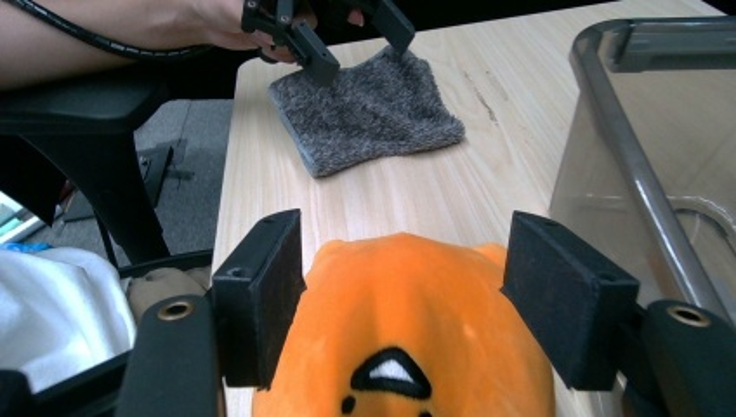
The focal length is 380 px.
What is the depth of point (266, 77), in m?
0.452
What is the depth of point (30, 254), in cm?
32.8
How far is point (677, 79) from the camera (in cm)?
22.9
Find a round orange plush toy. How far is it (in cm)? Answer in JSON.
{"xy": [412, 344], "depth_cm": 12.6}
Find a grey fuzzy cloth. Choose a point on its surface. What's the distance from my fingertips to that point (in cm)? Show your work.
Where the fingertips would meet: at (397, 230), depth ≈ 11.2 cm
Grey fuzzy cloth: at (377, 117), depth ≈ 33.3 cm
Forward = object depth − fingertip depth = 33.3 − 11.2 = 22.1 cm
Right of the fingertips ≈ 0.0 cm
Down from the fingertips ≈ -8.7 cm
Distance = √(forward² + right² + down²) = √(22.1² + 0.0² + (-8.7)²) = 23.8 cm
